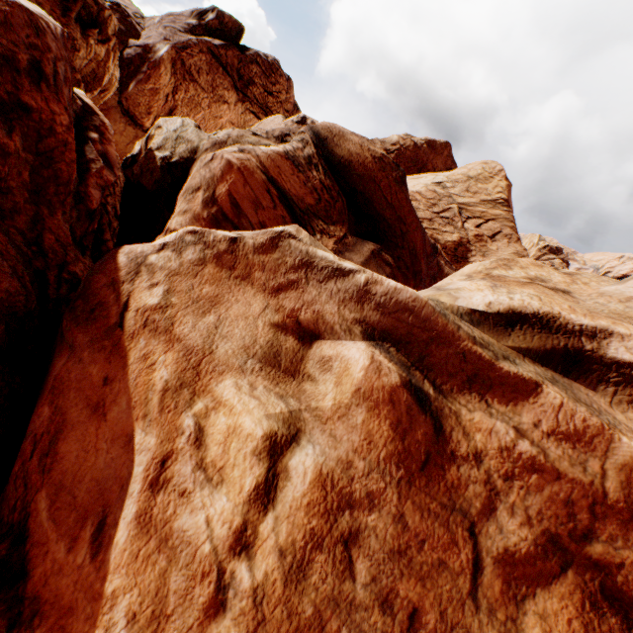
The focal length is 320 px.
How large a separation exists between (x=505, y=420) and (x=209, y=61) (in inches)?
1457

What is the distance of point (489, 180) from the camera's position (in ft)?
134

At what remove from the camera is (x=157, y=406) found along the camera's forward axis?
14.5 ft

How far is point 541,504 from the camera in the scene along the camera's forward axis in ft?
11.0

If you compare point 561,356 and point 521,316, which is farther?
point 521,316

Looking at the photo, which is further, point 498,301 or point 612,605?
point 498,301

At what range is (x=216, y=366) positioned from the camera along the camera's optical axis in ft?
15.5

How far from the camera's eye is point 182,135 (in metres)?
13.1

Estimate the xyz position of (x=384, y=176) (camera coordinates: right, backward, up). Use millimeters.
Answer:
(2442, -11406, 5044)

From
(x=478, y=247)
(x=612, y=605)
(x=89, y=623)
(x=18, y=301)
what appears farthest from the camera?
(x=478, y=247)

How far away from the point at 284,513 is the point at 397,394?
74.8 inches

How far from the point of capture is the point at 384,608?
10.8 feet

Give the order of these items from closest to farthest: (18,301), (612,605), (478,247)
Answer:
(612,605) → (18,301) → (478,247)

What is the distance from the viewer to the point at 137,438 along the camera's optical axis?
14.3ft

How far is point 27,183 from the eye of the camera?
227 inches

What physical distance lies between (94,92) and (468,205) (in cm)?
3769

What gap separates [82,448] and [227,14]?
42.3 m

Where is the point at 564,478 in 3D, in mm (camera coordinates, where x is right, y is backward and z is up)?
(2569, -3281, -1677)

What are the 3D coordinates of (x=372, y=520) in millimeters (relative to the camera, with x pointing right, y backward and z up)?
(615, -3484, -2249)

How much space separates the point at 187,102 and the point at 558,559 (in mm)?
35513

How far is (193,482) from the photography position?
3918 mm

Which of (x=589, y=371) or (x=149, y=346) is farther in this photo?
(x=149, y=346)

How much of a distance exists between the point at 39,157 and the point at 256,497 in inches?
273
